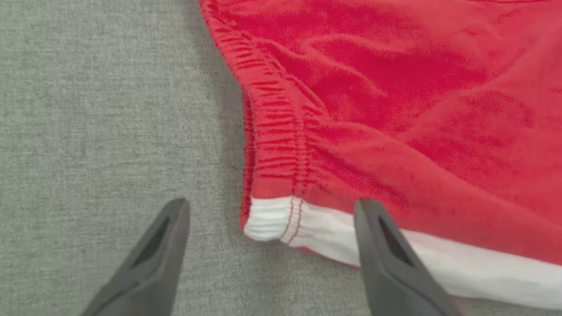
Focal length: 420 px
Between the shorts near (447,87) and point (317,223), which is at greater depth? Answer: the shorts near (447,87)
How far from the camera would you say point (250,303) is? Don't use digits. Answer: one hundred thirty-seven millimetres
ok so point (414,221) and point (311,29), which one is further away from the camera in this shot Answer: point (311,29)
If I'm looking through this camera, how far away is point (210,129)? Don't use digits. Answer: one hundred fifty-four millimetres
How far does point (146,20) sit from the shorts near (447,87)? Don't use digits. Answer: one hundred thirty millimetres
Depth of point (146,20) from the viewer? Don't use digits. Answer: one hundred sixty-six millimetres
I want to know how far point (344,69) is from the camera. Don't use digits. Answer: one hundred sixty-two millimetres
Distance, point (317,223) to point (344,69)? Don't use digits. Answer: sixty-eight millimetres
